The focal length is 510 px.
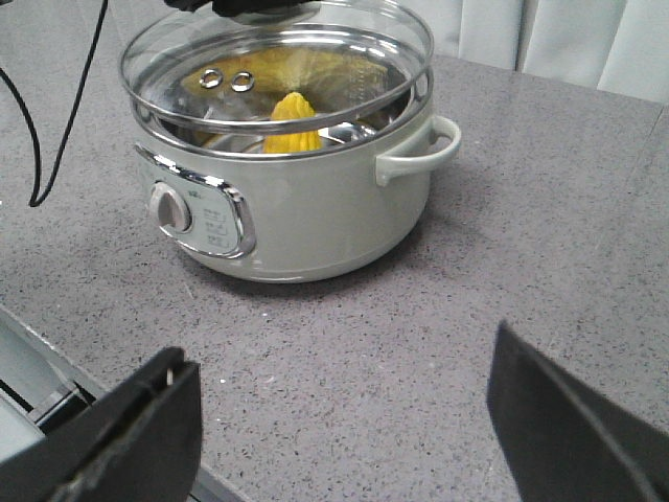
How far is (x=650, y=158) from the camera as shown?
54.6cm

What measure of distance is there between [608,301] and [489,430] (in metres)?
0.15

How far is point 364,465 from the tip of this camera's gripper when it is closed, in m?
0.23

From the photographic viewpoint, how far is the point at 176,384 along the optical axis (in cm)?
10.1

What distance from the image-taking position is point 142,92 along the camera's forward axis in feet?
1.33

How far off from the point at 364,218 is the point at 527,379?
283mm

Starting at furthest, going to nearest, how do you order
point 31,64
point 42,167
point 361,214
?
point 31,64 → point 42,167 → point 361,214

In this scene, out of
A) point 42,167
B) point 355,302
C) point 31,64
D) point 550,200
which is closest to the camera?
point 355,302

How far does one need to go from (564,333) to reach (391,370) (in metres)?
0.13

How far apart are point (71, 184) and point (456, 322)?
0.42m

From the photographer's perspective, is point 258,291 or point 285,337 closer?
point 285,337

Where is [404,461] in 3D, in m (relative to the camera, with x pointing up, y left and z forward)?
(-0.135, -0.044, 0.315)

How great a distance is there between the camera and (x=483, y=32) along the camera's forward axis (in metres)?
0.70

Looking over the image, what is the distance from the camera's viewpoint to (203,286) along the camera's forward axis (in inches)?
16.92

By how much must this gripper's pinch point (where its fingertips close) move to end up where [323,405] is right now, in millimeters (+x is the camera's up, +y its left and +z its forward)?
(-79, 8, 228)

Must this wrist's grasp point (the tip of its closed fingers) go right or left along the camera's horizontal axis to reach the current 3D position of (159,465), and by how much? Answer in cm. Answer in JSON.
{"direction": "left", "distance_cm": 3.4}

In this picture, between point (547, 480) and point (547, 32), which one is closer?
point (547, 480)

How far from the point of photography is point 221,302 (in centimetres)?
41.5

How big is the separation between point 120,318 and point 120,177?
206mm

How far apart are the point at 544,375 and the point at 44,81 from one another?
82.7 cm

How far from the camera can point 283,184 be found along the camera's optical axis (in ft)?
1.10

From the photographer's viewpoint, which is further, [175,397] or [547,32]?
[547,32]

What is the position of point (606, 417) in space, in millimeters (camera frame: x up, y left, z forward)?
(-27, -42, 79)

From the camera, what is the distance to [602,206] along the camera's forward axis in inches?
19.26

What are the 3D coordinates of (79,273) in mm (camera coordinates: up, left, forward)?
(-30, 217, 447)

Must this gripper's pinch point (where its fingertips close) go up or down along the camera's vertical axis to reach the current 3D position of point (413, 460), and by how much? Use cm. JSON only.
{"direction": "down", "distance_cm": 10.3}

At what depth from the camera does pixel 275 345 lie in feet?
1.25
